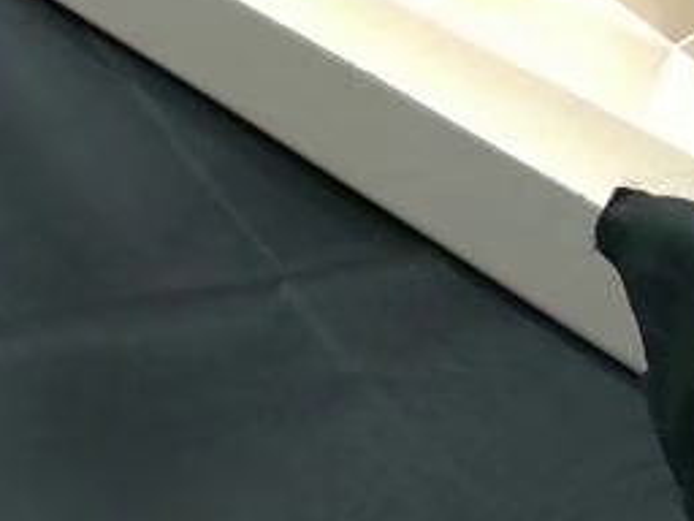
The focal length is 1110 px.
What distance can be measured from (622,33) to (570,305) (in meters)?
0.125

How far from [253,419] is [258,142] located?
0.107 metres

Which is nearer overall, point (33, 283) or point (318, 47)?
point (33, 283)

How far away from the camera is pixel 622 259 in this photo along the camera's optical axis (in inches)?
4.09

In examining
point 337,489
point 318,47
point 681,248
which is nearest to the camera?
point 681,248

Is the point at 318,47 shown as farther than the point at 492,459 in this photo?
Yes

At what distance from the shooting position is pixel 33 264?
0.756 feet

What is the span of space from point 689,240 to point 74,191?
0.187 metres

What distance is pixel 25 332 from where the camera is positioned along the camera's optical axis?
0.213 metres

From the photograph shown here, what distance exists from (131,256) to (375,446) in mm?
69

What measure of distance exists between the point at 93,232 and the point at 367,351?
0.067 m

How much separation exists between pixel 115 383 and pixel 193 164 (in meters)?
0.086

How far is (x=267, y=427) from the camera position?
0.697 feet

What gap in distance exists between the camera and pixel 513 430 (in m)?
0.233

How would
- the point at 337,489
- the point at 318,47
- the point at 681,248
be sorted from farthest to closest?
the point at 318,47 → the point at 337,489 → the point at 681,248

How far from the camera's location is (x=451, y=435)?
8.89 inches

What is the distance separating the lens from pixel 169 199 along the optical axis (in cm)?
26.5

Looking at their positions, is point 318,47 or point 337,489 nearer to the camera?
point 337,489

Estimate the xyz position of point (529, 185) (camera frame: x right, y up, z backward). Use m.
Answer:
(0.043, 0.018, -0.267)

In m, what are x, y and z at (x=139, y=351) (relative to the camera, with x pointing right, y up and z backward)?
(-0.041, -0.018, -0.219)

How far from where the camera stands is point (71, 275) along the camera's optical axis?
9.09 inches

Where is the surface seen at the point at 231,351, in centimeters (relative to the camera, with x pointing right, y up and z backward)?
(-2.4, -1.8, -22.7)

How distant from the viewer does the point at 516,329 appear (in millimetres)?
261
